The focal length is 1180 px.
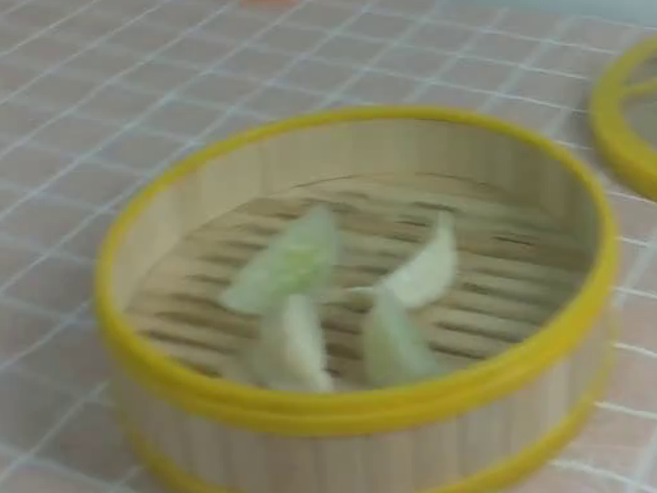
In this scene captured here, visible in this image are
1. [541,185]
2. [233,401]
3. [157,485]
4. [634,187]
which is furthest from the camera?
[634,187]

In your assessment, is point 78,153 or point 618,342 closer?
point 618,342

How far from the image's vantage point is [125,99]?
29.87 inches

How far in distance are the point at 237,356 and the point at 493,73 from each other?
0.321 m

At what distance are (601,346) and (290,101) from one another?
1.059 ft

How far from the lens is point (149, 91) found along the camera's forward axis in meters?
0.765

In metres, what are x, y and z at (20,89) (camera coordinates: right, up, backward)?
(-0.195, 0.100, -0.787)

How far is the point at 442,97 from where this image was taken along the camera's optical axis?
715 millimetres

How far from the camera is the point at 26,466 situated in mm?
506

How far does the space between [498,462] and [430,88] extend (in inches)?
13.10

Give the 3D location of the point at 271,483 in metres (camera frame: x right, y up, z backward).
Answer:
(-0.021, -0.088, -0.443)

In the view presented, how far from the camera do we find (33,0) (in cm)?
90.6

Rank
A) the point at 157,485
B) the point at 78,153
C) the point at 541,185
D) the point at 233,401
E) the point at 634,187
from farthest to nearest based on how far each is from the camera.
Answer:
the point at 78,153
the point at 634,187
the point at 541,185
the point at 157,485
the point at 233,401

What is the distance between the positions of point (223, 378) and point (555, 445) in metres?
0.134

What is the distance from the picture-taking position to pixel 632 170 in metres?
0.610

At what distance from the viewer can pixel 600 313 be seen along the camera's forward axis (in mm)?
457

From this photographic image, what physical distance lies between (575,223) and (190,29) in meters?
0.403

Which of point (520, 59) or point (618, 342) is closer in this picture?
point (618, 342)

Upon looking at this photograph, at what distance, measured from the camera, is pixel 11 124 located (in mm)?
751

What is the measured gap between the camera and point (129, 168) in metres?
0.690

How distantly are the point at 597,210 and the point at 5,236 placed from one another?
321 millimetres

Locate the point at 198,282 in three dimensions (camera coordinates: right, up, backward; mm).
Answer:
(-57, -16, -534)

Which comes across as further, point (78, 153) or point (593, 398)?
point (78, 153)
